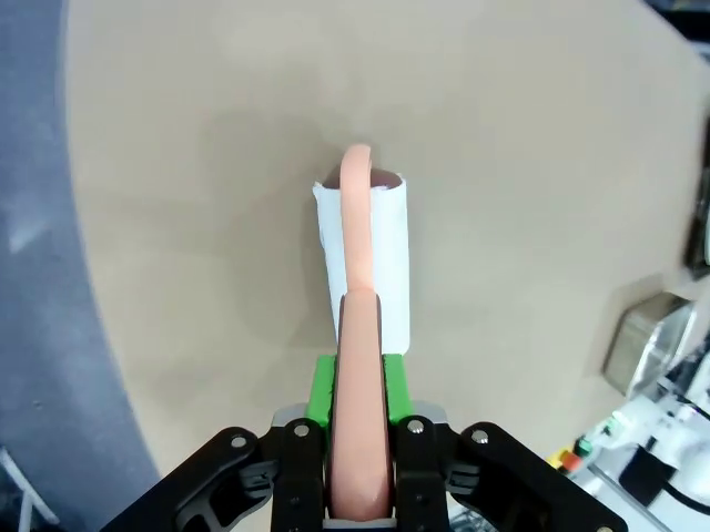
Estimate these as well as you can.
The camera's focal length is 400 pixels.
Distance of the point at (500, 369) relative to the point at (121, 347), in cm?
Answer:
Approximately 31.1 centimeters.
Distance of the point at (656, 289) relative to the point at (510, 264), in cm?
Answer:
Approximately 35.4 centimeters.
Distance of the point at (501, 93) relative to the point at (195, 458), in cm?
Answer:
Approximately 26.4 centimeters.
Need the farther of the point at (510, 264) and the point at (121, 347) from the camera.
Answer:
The point at (510, 264).
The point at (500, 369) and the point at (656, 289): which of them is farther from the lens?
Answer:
The point at (656, 289).
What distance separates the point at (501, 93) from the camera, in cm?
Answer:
Approximately 24.0 centimeters.
